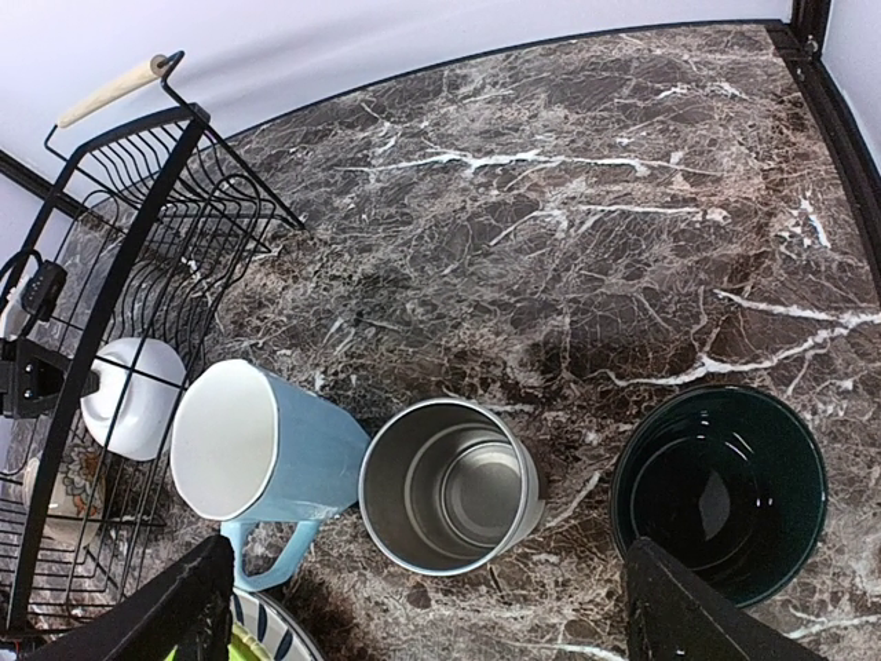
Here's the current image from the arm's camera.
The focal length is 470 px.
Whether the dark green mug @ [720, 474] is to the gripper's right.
Yep.
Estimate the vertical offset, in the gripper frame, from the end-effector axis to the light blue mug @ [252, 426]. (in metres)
Down: 0.061 metres.
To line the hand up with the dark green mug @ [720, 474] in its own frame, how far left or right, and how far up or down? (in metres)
Right: 0.151 metres, down: 0.068 metres.
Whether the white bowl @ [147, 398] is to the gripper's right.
Nope.
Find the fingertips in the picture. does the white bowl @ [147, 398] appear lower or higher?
Higher.
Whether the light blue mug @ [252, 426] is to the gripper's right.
Nope.
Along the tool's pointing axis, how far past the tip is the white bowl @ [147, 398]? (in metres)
0.211 metres.
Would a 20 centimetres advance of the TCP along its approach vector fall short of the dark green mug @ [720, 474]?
Nope.
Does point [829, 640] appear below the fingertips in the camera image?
Yep.
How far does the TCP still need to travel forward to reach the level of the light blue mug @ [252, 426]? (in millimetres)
131 millimetres.
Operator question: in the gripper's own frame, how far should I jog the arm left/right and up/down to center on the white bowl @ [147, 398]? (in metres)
Left: 0.225 metres, down: 0.103 metres.
